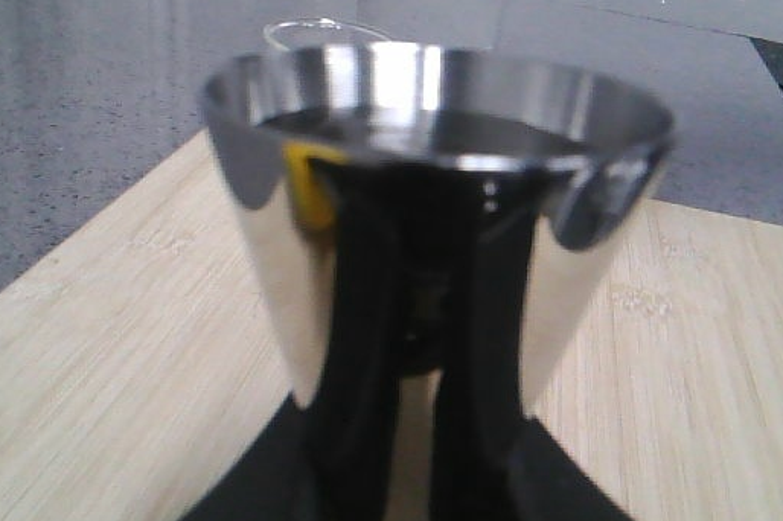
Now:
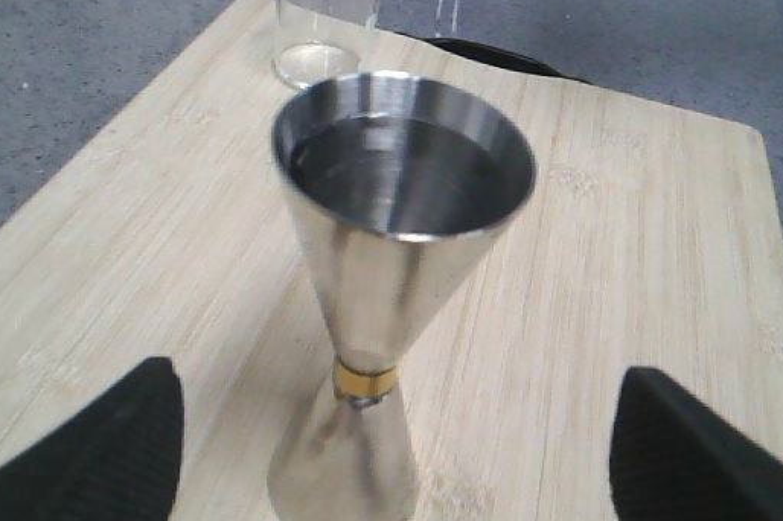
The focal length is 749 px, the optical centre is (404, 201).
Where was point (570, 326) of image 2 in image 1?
[689, 503]
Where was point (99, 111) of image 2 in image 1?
[45, 243]
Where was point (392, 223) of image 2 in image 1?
moved
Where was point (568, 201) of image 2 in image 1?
[644, 329]
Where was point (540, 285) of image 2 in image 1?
[634, 443]
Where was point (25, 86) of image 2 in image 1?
out of view
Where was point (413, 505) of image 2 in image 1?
out of view
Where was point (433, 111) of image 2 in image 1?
moved
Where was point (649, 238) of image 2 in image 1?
[758, 373]
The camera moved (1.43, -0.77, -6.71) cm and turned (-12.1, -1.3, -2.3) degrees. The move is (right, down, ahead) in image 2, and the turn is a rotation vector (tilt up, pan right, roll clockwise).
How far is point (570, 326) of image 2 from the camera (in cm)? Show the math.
In image 1: (689, 503)
Lens distortion: small
Without the rotation = (689, 503) rotated by (12.1, 1.3, 2.3) degrees = (682, 344)
Parallax in x = 682 − 570 = 112 px
Pixels from centre = 682 − 404 = 278 px
Depth = (focal length × move right − pixels from centre × move ahead) / parallax = (749 × 1.43 − 278 × (-6.71)) / 112 = (1071.07 − (-1865.38)) / 112 = 2936.45 / 112 = 26.2 cm
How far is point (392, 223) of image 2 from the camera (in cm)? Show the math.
In image 1: it moved, so can't triangulate
Depth ≈ 14.5 cm
